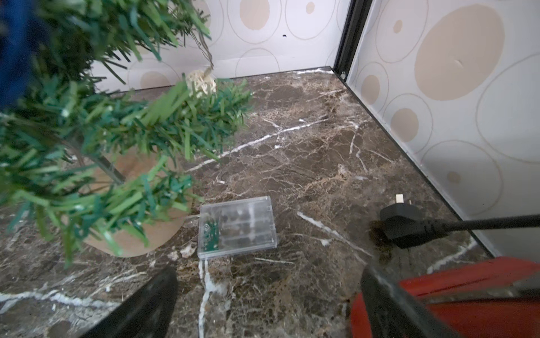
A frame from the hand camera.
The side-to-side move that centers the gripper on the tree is 9.8 cm to the left.
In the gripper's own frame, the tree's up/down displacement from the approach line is 6.7 cm up.
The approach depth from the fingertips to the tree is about 2.6 cm.
